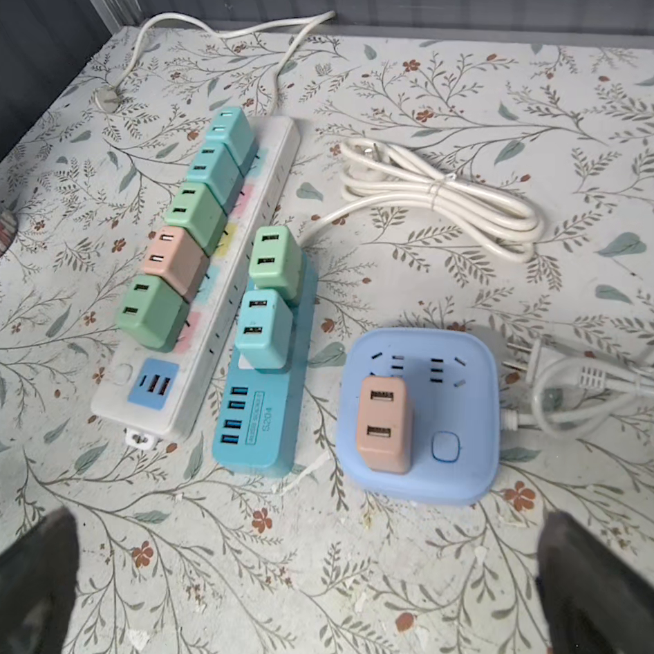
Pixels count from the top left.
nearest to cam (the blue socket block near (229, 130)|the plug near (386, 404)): plug
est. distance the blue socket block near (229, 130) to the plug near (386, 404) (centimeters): 26
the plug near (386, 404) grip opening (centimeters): 3
